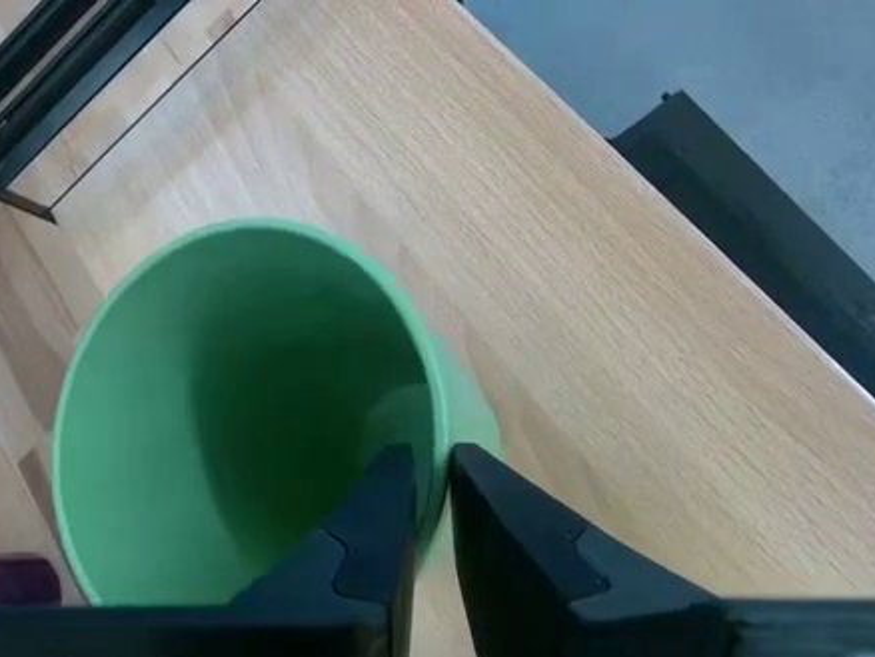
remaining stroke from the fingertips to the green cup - 5 centimetres.
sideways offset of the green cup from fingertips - Left 4 centimetres.
